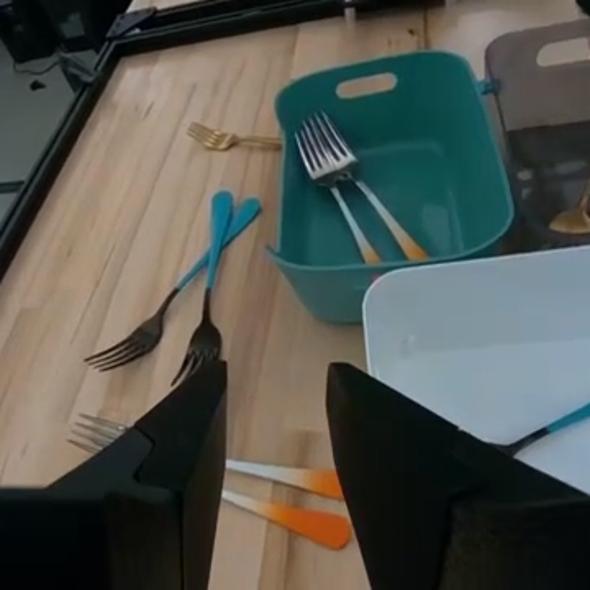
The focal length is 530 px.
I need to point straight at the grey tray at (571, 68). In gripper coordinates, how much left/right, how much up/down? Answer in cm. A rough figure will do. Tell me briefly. It's 24cm right and 8cm up.
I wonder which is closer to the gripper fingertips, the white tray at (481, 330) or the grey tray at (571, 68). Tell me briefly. The nearer one: the white tray.
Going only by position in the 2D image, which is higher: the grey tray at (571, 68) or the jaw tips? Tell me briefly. The grey tray at (571, 68) is higher in the 2D image.
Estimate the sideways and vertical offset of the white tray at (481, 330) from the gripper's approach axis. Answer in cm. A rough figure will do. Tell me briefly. It's 13cm right and 7cm down in the gripper's frame.
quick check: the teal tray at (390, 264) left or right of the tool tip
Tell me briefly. Confirmed: right.
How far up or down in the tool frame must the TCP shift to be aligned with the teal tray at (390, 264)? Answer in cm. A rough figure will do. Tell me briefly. It's 3cm down.
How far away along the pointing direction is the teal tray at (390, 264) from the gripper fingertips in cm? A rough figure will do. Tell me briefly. 19cm ahead.
